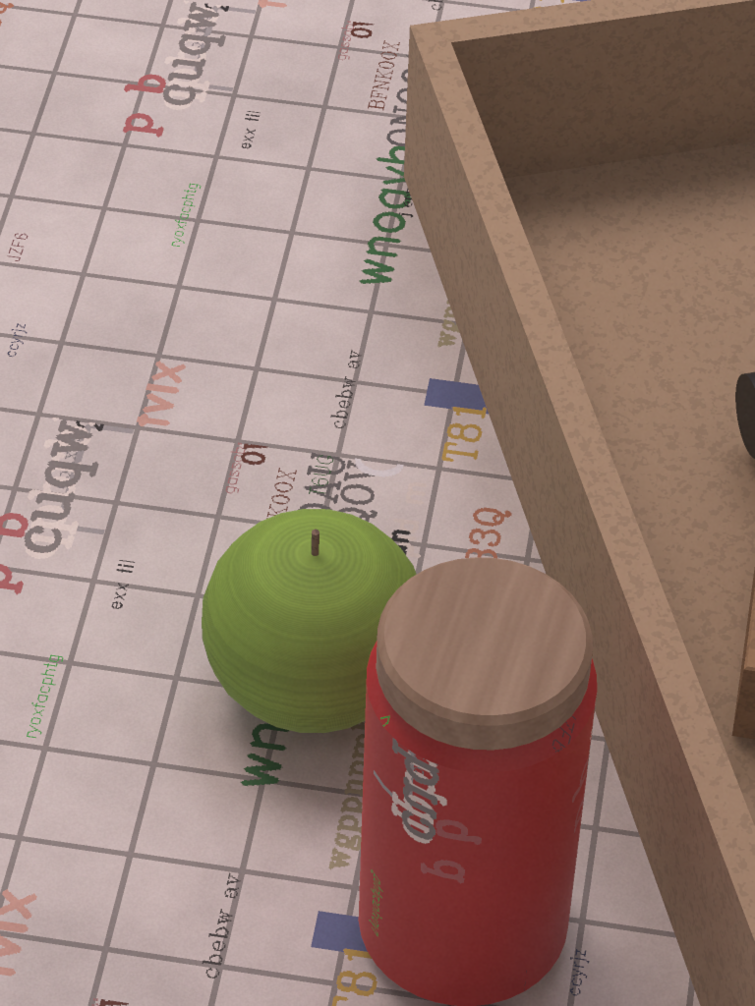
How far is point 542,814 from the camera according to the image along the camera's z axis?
0.894m

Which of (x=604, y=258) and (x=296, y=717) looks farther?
(x=604, y=258)

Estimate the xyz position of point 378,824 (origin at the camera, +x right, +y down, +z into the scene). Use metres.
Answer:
(0.000, 0.093, 0.916)

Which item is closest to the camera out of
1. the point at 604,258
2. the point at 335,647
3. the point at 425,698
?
the point at 425,698

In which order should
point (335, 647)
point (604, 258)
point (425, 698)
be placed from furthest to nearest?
point (604, 258)
point (335, 647)
point (425, 698)

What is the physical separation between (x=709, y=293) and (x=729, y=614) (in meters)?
0.154

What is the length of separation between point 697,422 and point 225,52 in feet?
0.871

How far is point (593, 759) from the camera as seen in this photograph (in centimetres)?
103.0

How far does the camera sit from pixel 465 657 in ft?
2.858

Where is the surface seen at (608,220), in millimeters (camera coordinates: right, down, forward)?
(87, -107, 1194)

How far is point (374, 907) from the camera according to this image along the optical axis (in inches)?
37.36

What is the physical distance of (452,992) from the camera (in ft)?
3.131

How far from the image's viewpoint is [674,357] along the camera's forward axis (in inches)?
45.16

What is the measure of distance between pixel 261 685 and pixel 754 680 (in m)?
0.158

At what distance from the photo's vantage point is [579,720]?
88.1 centimetres

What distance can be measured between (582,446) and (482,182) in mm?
128

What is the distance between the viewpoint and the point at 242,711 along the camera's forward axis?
3.410 ft

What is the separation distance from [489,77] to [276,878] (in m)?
0.333

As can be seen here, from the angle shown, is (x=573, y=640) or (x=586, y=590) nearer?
(x=573, y=640)

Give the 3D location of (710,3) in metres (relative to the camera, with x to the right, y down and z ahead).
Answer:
(0.123, -0.185, 1.168)

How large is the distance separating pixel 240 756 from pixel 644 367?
0.225 m

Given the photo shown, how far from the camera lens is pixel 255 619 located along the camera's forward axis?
0.991 meters
